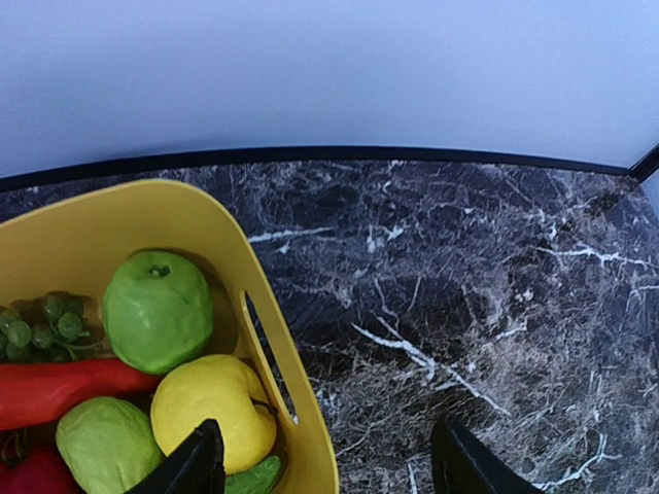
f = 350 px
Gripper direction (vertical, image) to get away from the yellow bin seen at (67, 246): down.
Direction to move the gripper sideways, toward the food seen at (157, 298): left.
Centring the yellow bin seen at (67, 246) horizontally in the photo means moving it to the right.
